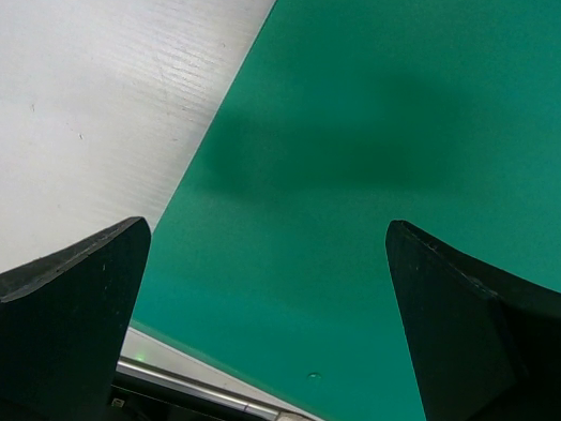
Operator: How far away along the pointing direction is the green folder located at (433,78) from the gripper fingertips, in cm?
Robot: 5.5 centimetres along the approach axis.
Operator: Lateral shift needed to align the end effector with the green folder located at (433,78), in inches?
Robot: 2.6 inches right or so.
